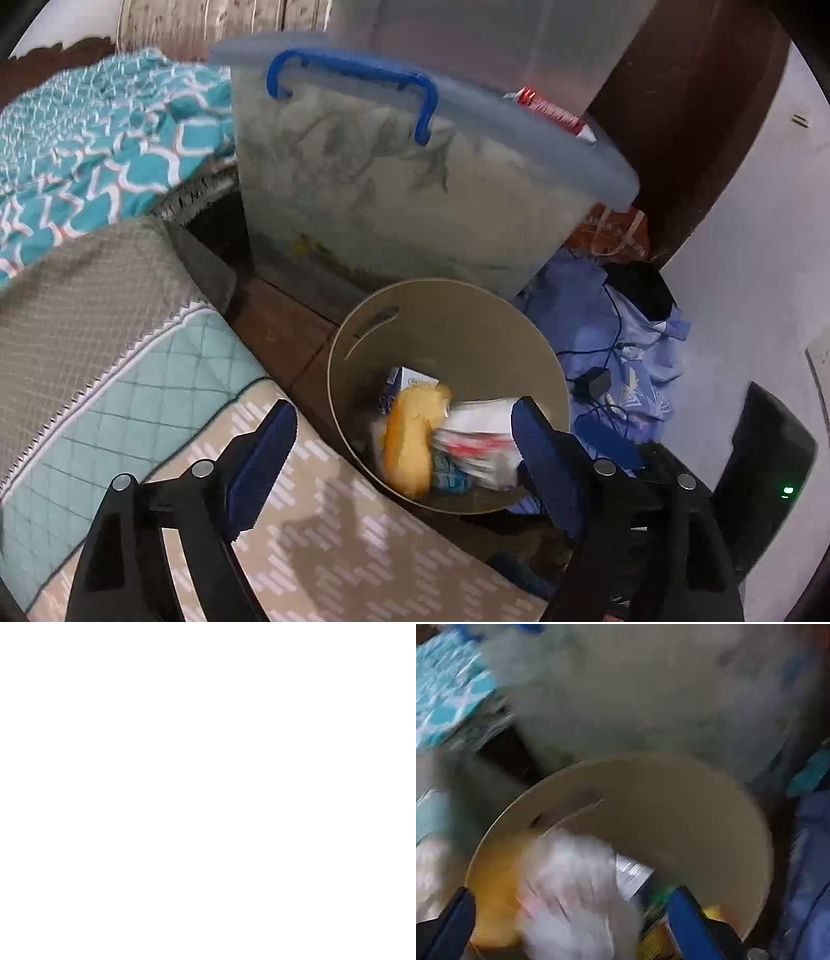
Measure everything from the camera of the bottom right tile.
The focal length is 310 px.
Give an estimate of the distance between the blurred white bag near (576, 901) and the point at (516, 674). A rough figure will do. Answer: 13 in.
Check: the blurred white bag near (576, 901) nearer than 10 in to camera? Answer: Yes.
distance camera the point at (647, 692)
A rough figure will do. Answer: 10 in.
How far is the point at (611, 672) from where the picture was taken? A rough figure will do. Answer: 10 in.
